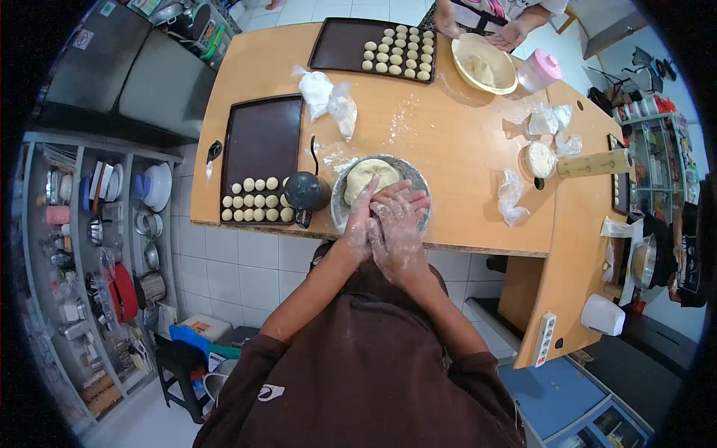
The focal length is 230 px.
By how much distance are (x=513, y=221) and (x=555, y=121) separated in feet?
1.252

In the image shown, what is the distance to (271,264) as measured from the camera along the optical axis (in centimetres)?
135.2

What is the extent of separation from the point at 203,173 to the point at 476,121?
84.7 cm

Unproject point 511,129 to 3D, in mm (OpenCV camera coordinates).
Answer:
(462, -321, 557)

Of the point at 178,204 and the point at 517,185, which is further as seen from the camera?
the point at 178,204

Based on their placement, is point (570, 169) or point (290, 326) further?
point (570, 169)

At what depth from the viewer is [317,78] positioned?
508 millimetres

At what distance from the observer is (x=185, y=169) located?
4.236ft

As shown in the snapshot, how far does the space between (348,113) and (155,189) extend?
143.7 cm

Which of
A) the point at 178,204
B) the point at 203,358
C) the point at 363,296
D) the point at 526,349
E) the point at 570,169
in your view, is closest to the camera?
the point at 363,296

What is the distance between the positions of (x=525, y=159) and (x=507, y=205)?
0.659 feet

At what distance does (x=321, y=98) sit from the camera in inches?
20.71

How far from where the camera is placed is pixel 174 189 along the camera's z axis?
1257 mm

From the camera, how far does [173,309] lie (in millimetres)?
1205

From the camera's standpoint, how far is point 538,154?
1.729ft

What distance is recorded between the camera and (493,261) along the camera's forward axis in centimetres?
125.0

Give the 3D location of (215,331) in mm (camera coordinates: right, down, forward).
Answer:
(-984, 654, 1187)

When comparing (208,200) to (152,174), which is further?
(152,174)

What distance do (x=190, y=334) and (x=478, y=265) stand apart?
1.917 meters

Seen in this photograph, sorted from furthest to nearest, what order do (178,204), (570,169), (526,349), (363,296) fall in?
1. (178,204)
2. (526,349)
3. (570,169)
4. (363,296)

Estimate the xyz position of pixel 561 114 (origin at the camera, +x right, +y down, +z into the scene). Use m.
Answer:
(0.692, -0.414, 0.492)

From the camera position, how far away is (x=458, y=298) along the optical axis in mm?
1348

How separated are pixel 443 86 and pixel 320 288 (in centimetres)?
62.7
